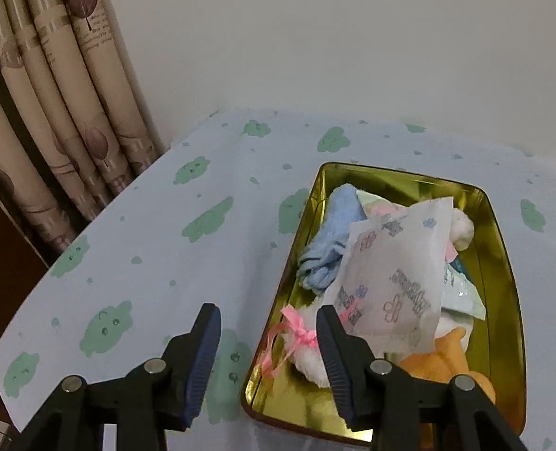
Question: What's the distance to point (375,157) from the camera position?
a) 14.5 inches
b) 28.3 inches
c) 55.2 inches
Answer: a

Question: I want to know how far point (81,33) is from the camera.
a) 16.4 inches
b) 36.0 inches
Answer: a

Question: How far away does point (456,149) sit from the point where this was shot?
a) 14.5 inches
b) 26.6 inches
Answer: a

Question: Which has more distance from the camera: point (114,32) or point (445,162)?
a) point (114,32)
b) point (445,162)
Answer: a

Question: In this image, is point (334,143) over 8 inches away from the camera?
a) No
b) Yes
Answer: b

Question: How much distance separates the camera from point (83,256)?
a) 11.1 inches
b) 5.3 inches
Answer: a

